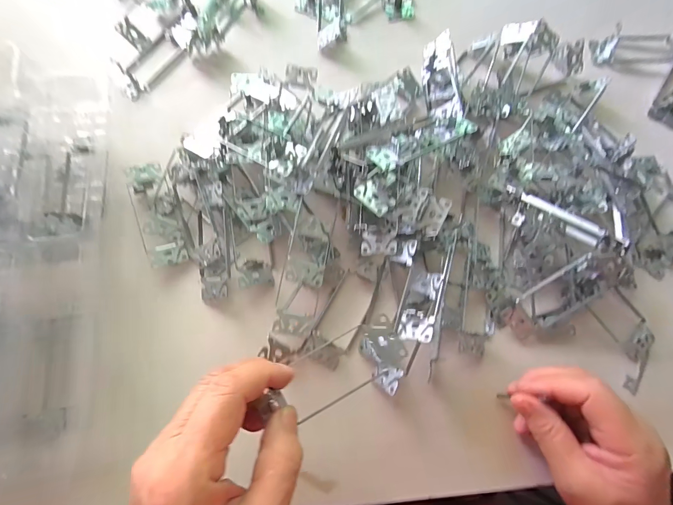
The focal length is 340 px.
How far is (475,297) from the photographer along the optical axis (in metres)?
0.322

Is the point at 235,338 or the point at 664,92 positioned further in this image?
the point at 664,92

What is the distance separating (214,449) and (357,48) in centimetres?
42.0

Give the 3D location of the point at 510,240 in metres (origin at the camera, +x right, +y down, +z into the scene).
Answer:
(0.170, -0.012, 0.336)

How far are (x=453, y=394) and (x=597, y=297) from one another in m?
0.155

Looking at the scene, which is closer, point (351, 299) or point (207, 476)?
point (207, 476)

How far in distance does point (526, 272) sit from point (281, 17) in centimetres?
40.4

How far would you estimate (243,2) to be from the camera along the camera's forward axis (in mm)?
413

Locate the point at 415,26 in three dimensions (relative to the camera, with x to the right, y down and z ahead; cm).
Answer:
(9.5, -27.2, 41.3)

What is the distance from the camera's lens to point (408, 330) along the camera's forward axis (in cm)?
28.8

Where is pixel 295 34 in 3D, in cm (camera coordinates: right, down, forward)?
(-4.9, -25.8, 40.8)

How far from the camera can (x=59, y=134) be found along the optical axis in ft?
1.084

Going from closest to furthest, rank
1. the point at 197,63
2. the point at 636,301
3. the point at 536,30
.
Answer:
1. the point at 636,301
2. the point at 536,30
3. the point at 197,63

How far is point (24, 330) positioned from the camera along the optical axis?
26.3 centimetres

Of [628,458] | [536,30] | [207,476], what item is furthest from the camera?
[536,30]

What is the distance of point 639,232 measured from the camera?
0.335m

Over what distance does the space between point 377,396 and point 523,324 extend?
0.482 feet

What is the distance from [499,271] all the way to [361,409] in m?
0.182

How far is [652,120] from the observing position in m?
0.369

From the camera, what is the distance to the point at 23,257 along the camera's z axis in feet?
0.886

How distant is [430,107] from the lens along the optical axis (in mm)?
380

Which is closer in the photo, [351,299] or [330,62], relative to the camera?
[351,299]

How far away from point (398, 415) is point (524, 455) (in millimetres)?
105
